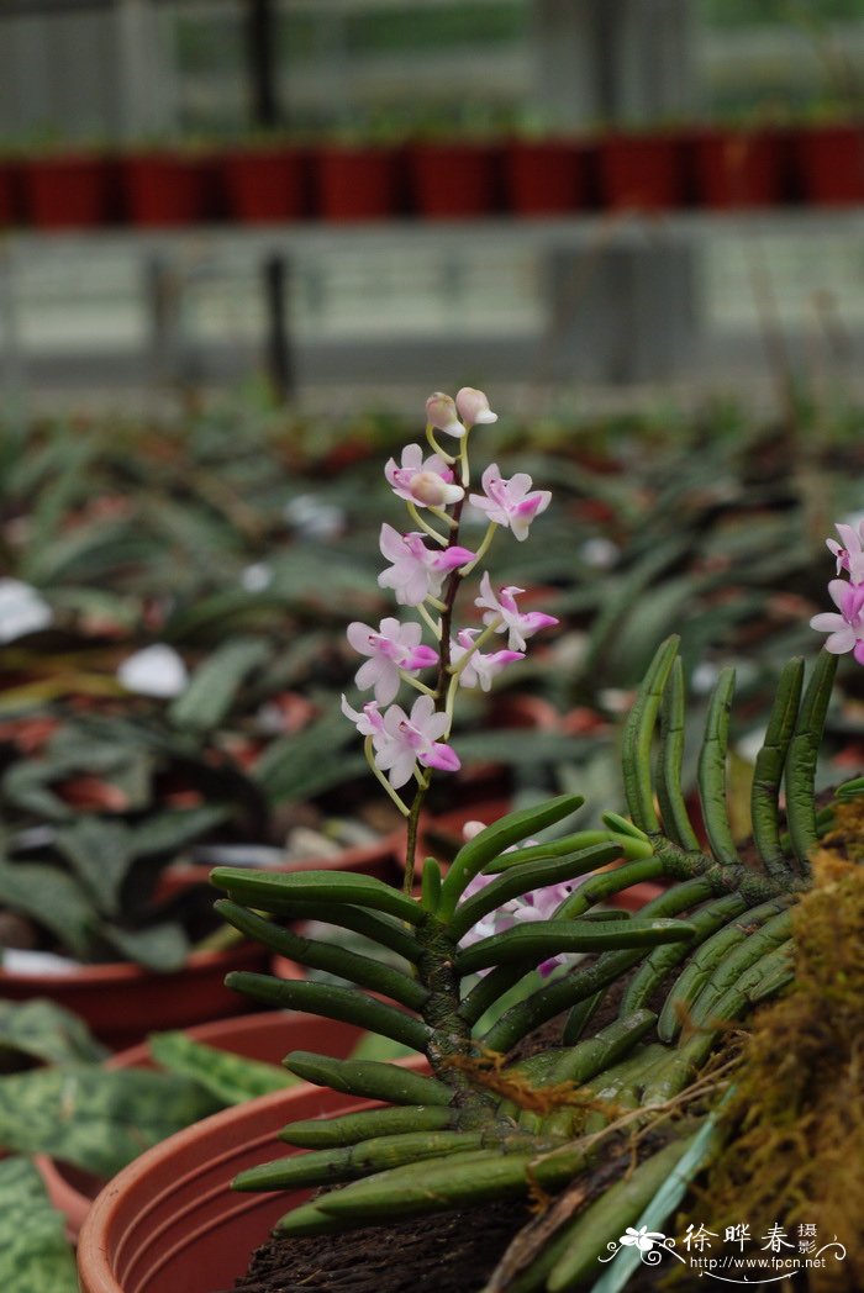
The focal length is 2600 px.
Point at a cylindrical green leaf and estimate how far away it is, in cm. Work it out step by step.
Pixel: (353, 1160)
Edges: (232, 1183), (480, 1134)
Span in pixels = sqrt((480 - 232)**2 + (1183 - 1134)**2) = 253 px
True span ~ 6.0 cm
Depth = focal length * true span / span in pixels = 2600 * 6.0 / 253 = 61.7 cm
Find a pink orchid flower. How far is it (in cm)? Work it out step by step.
Pixel: (516, 912)
Edges: (461, 901), (556, 911)
Span in pixels = sqrt((556 - 461)**2 + (911 - 901)**2) = 96 px
True span ~ 2.5 cm
Depth = focal length * true span / span in pixels = 2600 * 2.5 / 96 = 67.7 cm
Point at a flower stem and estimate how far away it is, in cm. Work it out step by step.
Pixel: (383, 779)
Edges: (363, 743), (406, 816)
Span in pixels = sqrt((406 - 363)**2 + (816 - 743)**2) = 85 px
True span ~ 2.1 cm
Depth = focal length * true span / span in pixels = 2600 * 2.1 / 85 = 64.2 cm
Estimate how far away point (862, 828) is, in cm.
65.9
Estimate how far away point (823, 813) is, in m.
0.69
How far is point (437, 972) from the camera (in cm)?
65.9
